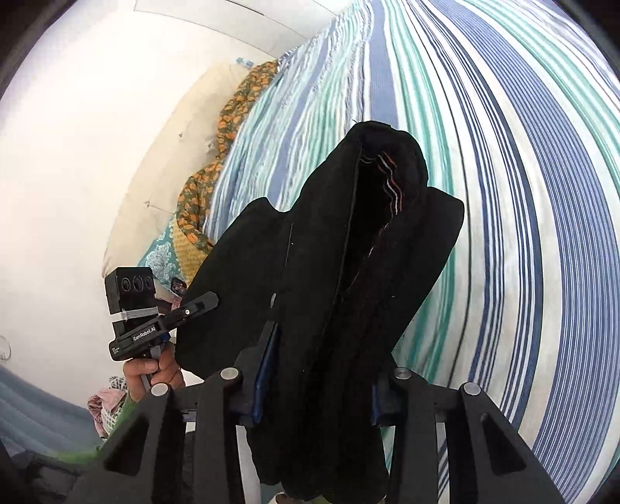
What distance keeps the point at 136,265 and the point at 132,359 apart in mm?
918

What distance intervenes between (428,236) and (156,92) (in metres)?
1.823

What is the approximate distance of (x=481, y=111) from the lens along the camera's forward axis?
0.158 meters

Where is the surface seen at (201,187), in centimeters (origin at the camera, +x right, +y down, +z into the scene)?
(-48.0, -33.2, 90.9)

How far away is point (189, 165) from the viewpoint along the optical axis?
104.5cm

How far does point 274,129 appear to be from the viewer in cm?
69.8

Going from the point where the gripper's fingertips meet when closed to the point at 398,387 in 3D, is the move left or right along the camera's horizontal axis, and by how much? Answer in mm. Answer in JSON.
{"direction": "right", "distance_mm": 28}

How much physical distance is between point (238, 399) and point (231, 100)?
144.2 cm

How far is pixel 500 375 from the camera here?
10.8 centimetres

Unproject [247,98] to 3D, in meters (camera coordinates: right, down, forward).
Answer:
(-0.358, -0.905, 1.036)

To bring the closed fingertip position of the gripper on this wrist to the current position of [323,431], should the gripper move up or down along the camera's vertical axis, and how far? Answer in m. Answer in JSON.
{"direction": "down", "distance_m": 0.033}

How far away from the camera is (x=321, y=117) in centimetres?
44.8

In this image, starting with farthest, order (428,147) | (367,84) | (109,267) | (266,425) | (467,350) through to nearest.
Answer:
(109,267) → (367,84) → (428,147) → (467,350) → (266,425)

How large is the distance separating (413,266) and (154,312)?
273mm

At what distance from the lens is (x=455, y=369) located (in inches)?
5.43

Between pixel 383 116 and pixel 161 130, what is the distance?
1.304 m

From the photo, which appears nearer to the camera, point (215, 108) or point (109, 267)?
point (109, 267)

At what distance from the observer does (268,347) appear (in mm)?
90

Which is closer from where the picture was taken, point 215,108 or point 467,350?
point 467,350

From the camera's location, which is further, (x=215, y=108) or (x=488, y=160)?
(x=215, y=108)

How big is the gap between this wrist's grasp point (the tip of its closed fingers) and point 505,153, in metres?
0.210

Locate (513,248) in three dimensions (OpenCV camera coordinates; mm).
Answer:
(143, -11, 126)

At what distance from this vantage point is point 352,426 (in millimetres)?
81

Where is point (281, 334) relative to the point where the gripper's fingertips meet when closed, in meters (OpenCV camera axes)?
(-0.015, -0.007, -0.031)

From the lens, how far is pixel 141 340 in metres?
0.213

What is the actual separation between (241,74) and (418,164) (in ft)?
5.864

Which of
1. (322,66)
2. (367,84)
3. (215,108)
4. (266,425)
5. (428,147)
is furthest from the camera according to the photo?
(215,108)
